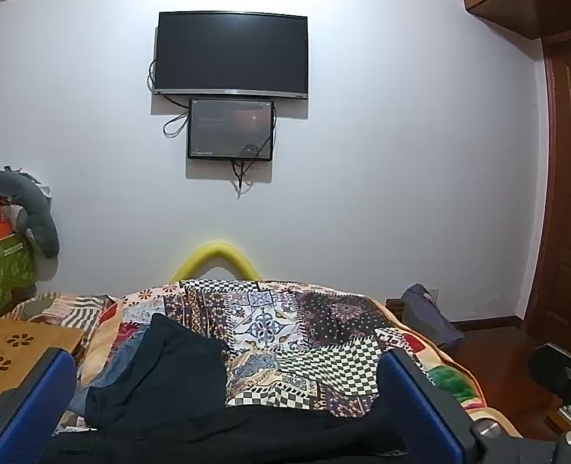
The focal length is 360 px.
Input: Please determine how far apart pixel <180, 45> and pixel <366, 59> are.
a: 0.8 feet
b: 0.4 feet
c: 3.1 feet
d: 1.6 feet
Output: c
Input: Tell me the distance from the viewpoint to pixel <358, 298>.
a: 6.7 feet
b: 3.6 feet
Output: b
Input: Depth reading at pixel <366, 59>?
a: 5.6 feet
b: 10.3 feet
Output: a
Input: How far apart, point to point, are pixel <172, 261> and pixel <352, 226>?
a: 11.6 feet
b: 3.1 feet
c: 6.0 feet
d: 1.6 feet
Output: b
